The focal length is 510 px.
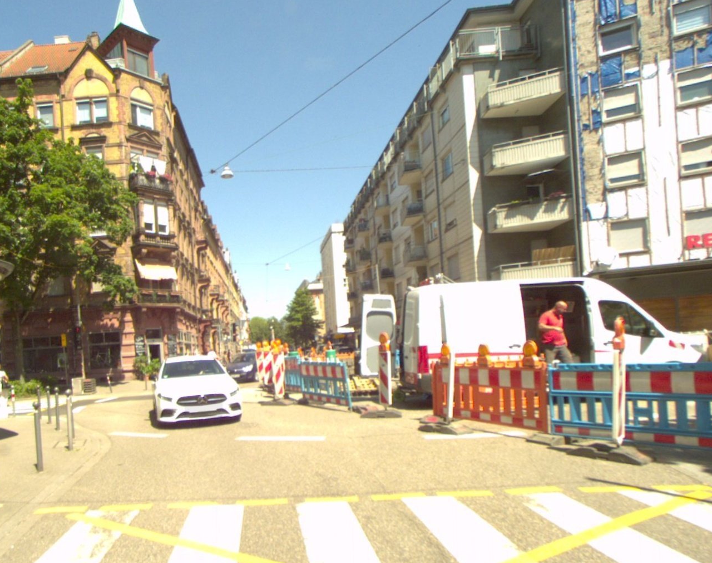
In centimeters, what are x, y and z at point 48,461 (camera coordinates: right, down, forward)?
(-496, 286, 706)

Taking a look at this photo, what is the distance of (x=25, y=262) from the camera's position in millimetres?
23112

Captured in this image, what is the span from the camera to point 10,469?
21.0 feet

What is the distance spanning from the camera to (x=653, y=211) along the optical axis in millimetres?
23895

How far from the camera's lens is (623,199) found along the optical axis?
952 inches

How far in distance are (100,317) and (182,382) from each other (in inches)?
806

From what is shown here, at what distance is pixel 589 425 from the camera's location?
9623mm

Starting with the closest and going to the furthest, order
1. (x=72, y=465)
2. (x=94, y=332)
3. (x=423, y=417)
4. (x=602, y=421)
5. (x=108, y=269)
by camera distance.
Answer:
(x=72, y=465), (x=602, y=421), (x=423, y=417), (x=108, y=269), (x=94, y=332)

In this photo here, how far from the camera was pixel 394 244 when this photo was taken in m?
41.6

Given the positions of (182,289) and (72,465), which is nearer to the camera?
(72,465)

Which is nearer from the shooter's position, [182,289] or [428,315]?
[428,315]

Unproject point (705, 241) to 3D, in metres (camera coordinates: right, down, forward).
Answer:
(11.91, -1.16, 21.47)

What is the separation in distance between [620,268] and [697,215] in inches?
122

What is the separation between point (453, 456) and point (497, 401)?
2161 millimetres

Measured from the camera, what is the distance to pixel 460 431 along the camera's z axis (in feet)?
26.4

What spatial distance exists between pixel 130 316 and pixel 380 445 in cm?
2401

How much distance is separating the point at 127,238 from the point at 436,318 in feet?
64.8

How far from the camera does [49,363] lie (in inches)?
1046

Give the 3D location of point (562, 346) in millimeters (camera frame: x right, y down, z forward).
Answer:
(3780, 1314, 10695)

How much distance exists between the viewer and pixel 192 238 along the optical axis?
4021 cm

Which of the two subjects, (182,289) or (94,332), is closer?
(94,332)

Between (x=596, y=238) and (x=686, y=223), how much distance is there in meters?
2.94

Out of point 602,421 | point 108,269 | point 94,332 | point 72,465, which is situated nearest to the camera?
point 72,465
